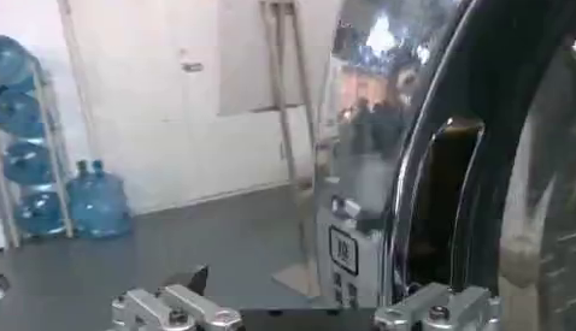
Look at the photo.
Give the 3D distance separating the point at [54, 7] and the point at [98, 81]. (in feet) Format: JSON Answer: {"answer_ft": 1.8}
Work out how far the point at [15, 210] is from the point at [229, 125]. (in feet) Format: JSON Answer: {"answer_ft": 5.6}
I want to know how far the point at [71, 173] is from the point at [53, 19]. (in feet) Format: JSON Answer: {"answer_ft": 3.6}
